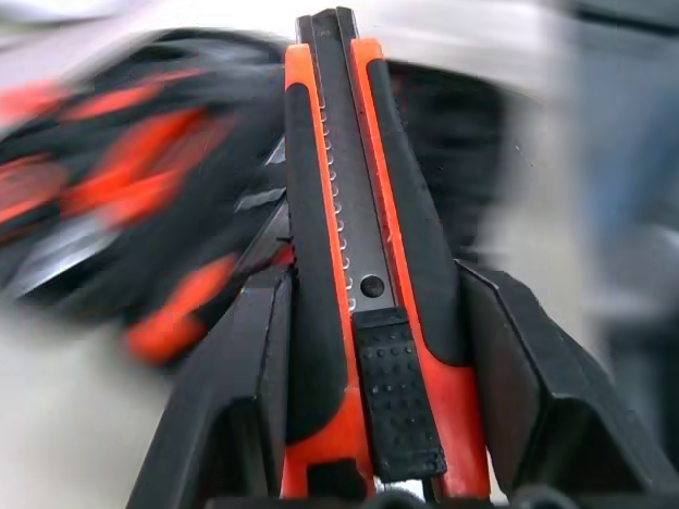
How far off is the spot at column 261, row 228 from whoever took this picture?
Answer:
0.204 m
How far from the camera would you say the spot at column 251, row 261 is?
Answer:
0.193 m
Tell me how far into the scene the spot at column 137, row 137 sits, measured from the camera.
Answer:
0.239 m
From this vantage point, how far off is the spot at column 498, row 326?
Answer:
0.068 m
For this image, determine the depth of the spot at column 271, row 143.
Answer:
0.236 m
